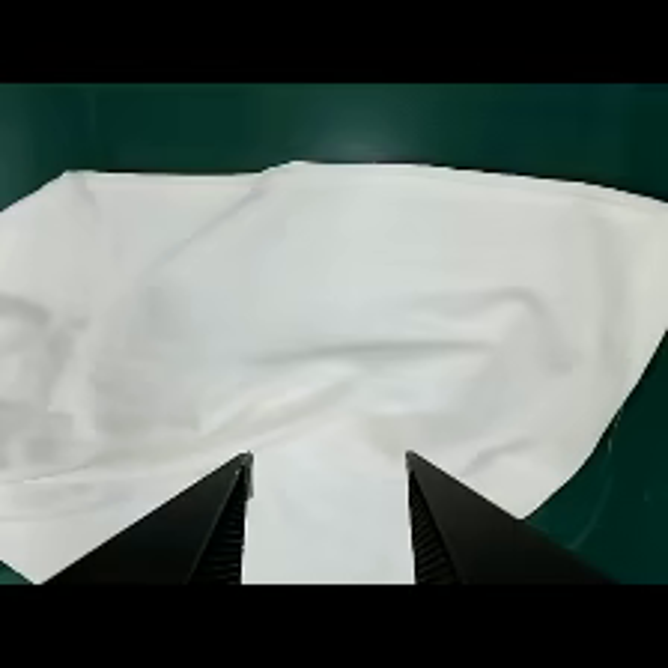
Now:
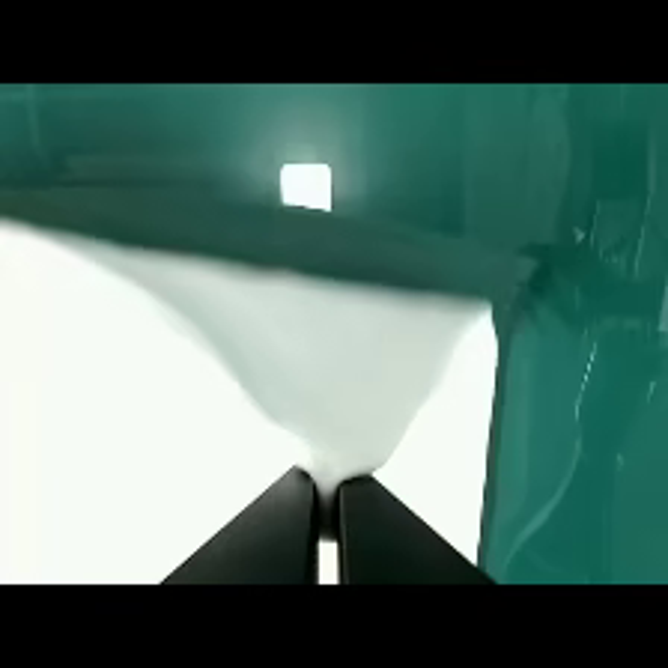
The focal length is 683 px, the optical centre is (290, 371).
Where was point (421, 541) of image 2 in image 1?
on the gripper
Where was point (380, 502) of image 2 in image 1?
on the gripper
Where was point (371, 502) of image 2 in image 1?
on the gripper
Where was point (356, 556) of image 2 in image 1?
on the gripper
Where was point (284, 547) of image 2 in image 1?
on the gripper
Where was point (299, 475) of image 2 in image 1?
on the gripper
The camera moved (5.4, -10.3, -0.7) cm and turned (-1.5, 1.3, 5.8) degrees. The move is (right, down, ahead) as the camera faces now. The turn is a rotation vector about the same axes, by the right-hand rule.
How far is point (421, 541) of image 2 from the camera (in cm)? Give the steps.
In image 1: it moves with the camera, so can't triangulate
Estimated depth ≈ 11.6 cm
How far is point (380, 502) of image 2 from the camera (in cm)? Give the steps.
In image 1: it moves with the camera, so can't triangulate
Estimated depth ≈ 13.4 cm
